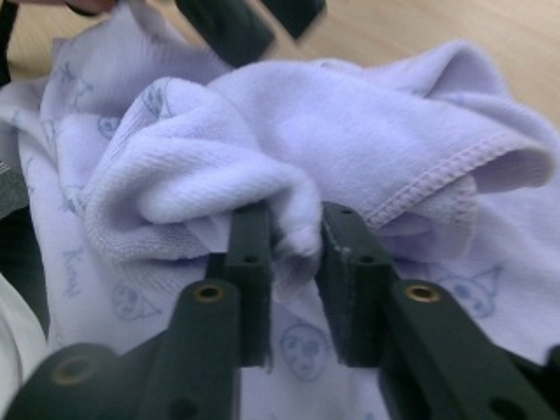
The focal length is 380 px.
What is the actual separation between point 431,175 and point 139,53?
14.9cm

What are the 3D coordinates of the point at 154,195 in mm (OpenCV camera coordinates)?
(-33, -4, 98)

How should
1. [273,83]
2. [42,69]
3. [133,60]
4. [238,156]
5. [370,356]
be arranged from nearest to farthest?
[370,356]
[238,156]
[273,83]
[133,60]
[42,69]

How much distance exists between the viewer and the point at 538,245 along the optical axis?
0.139 meters

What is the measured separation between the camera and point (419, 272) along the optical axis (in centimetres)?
13.6

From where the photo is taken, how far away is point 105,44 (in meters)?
0.186

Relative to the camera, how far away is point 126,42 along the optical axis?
0.595 feet

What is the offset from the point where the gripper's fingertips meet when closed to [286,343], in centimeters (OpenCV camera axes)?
(0.0, 3.7, 1.0)

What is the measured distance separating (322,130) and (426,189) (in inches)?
1.45

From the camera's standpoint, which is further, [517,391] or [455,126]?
[455,126]

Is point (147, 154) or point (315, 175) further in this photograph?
point (315, 175)

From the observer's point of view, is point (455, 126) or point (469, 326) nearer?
point (469, 326)

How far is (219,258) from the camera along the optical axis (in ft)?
0.274

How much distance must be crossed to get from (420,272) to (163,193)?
92 mm

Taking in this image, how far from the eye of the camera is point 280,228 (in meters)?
0.095

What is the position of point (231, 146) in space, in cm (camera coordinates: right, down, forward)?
(-1.3, -1.7, 9.9)

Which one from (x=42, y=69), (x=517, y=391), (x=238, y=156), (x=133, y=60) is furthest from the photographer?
(x=42, y=69)

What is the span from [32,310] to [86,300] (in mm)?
138

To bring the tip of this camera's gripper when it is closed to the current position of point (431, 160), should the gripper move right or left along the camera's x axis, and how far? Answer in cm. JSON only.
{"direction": "right", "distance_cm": 3.6}

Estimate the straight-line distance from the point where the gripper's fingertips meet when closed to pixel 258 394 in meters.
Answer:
0.056

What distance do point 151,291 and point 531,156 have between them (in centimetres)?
12.6

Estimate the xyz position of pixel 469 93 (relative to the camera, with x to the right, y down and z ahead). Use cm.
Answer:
(8.3, -5.1, 17.1)

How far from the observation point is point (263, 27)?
14.5 centimetres

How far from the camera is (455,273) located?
0.442 ft

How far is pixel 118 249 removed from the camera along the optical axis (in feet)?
0.372

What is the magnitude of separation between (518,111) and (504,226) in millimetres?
59

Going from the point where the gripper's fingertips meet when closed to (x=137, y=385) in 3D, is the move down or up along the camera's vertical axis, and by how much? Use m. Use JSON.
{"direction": "down", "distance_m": 0.018}
